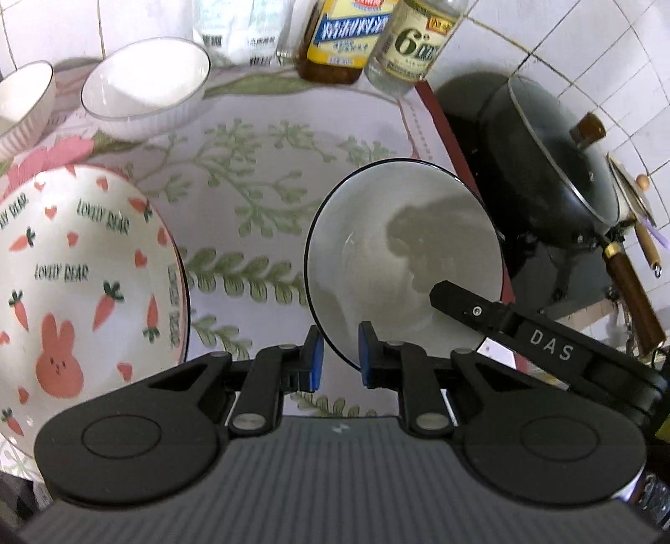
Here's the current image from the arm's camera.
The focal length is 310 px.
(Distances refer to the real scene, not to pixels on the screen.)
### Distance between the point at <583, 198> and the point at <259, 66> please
Around 0.410 metres.

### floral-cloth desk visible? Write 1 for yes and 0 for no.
1

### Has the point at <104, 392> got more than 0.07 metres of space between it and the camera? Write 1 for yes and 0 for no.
1

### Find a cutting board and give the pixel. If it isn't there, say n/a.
n/a

